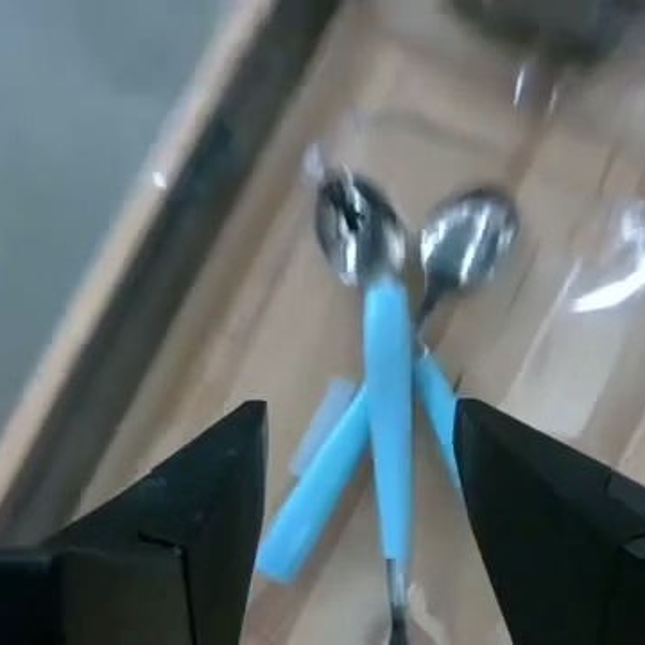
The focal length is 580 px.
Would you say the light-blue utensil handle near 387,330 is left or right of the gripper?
right
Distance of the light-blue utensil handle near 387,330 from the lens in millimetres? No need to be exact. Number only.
189
